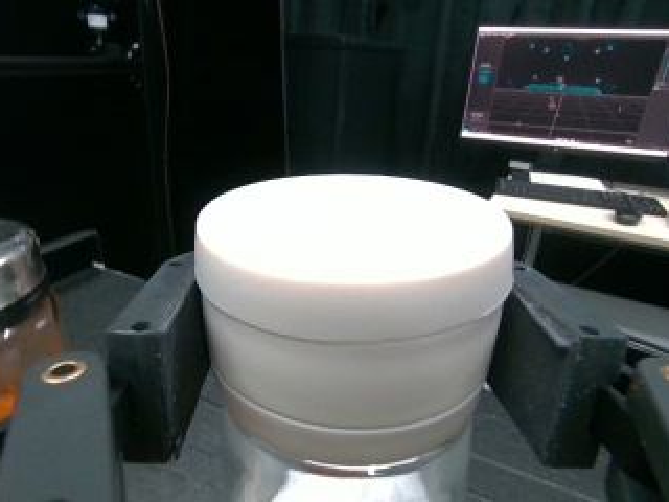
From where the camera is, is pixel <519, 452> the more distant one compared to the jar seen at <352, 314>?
yes
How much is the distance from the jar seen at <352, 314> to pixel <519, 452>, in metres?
0.190 m
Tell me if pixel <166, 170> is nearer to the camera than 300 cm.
yes
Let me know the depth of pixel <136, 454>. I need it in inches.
2.9 in
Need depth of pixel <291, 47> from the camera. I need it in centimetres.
137.6 cm
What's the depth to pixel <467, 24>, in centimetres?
168.6 cm
